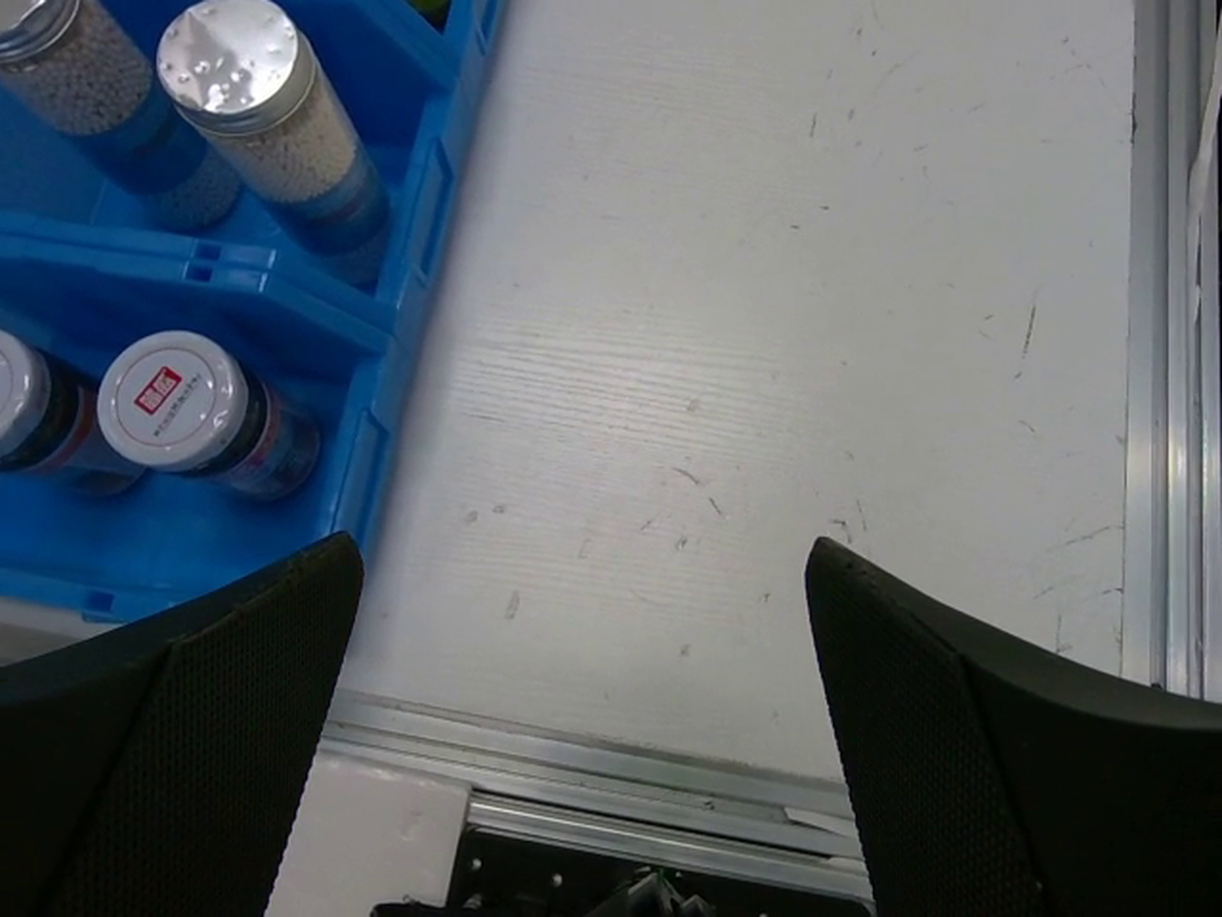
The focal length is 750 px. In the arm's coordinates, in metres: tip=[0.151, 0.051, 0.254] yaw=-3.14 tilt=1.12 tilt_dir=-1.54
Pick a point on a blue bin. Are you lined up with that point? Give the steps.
Blue bin: at (96, 277)
Going straight down, the gripper lands at: (621, 613)
Error right in the image ~ -0.230 m
Error up in the image ~ 0.137 m
Image right, in the arm's axes = (cos(yaw), sin(yaw)) = (cos(-3.14), sin(-3.14)) = (-1.000, -0.002)
Image up, in the arm's axes = (-sin(yaw), cos(yaw)) = (0.002, -1.000)
Move = error right * image right + error up * image up = -0.230 * (-1.000, -0.002) + 0.137 * (0.002, -1.000) = (0.230, -0.137) m
Goal = tip + move = (0.151, 0.051) + (0.230, -0.137) = (0.381, -0.086) m
Distance to move = sqrt(0.230**2 + (-0.137)**2) = 0.268 m
Lined up (within 0.02 m)? 0.268 >= 0.02, so no
